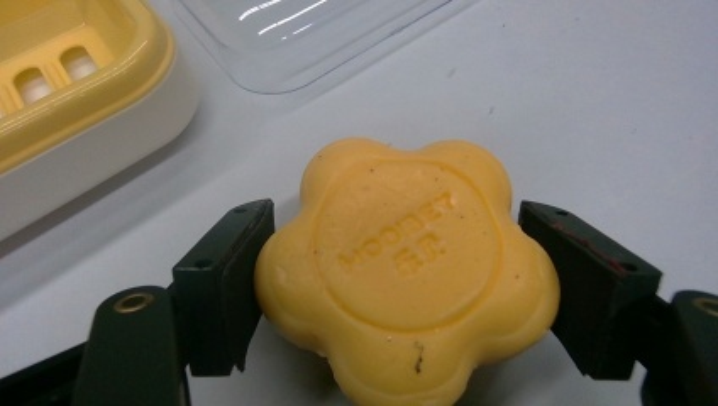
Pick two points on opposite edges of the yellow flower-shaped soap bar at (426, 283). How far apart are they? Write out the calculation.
Real size: about 5.2 cm
Edges: (308, 165), (501, 358)
Size in pixels = sqrt((501 - 308)^2 + (358 - 165)^2) = 273 px
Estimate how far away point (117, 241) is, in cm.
11.5
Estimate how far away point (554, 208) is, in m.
0.09
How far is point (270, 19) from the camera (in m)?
0.16
